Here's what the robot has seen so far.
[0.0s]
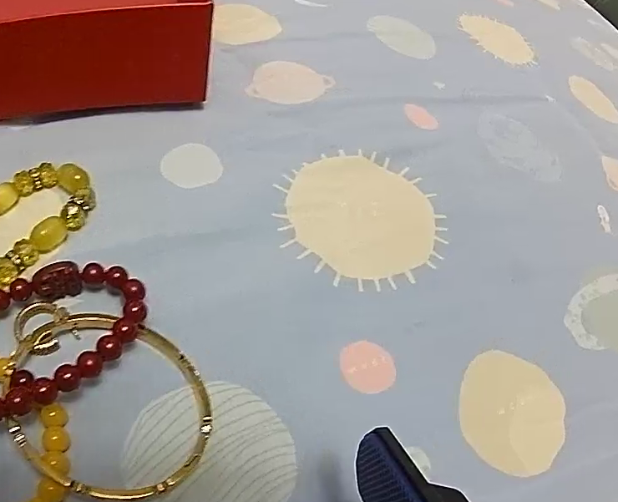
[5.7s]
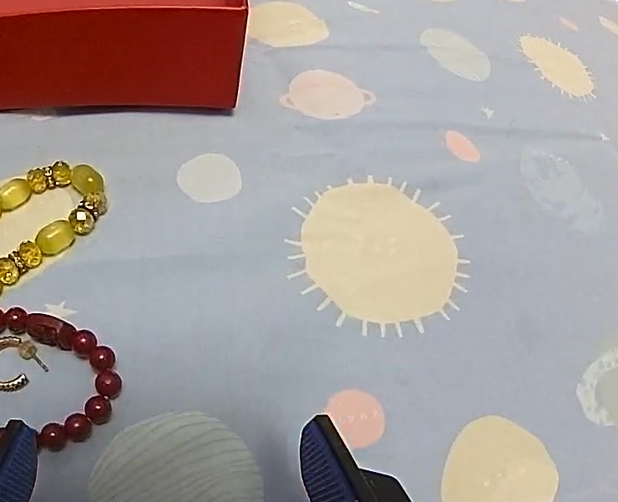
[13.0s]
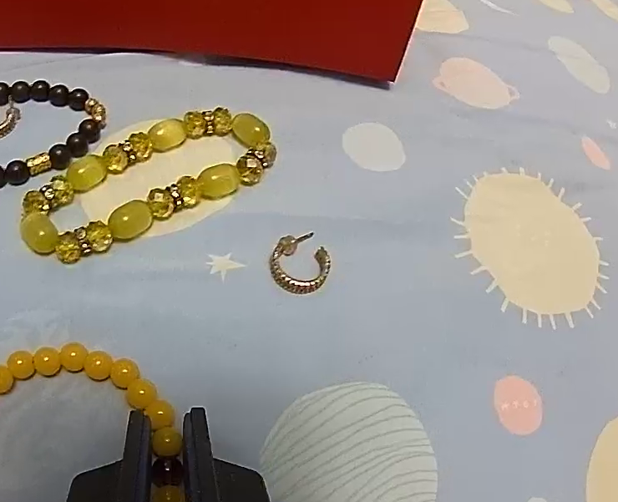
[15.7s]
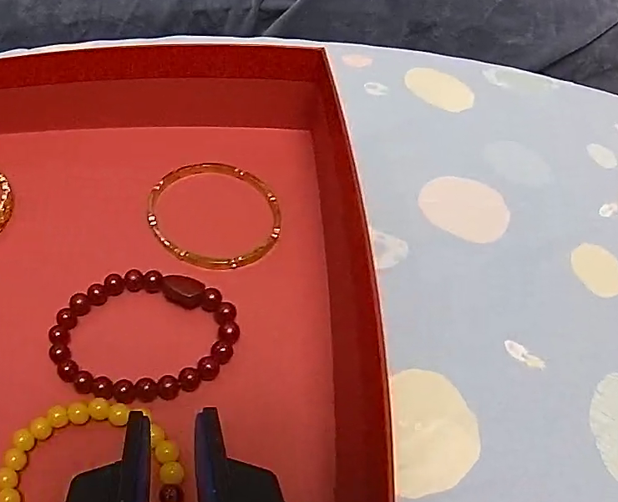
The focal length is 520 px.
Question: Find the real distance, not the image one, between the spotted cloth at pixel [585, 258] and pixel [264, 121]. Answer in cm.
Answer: ~17.8 centimetres

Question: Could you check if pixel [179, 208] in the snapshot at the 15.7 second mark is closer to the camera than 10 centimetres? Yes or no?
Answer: No

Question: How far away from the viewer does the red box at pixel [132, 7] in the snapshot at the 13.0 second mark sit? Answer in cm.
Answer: ~17.6 centimetres

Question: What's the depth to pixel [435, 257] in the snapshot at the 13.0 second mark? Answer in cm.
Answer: ~16.7 centimetres

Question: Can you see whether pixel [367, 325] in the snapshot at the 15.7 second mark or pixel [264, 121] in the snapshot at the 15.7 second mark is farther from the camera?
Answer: Pixel [264, 121] in the snapshot at the 15.7 second mark

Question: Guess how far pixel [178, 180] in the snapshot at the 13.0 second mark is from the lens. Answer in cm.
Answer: ~15.7 centimetres

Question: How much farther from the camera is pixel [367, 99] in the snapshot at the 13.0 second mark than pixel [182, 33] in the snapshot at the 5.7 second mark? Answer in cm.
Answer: 2.8 centimetres

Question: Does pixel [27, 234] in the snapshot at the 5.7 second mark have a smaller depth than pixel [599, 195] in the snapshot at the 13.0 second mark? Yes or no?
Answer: Yes

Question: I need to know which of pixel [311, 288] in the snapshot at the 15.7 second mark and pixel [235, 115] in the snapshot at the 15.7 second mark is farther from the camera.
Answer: Pixel [235, 115] in the snapshot at the 15.7 second mark

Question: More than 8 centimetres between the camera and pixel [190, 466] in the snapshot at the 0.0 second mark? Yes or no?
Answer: Yes

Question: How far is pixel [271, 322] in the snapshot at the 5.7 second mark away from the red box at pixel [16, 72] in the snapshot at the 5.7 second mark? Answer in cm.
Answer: ~14.0 centimetres

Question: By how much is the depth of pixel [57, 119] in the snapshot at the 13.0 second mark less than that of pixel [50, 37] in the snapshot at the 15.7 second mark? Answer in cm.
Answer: 47.6 centimetres

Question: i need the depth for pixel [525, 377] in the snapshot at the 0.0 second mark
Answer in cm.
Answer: ~17.2 centimetres

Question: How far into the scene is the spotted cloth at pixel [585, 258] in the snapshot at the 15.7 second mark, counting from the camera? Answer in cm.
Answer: ~24.0 centimetres

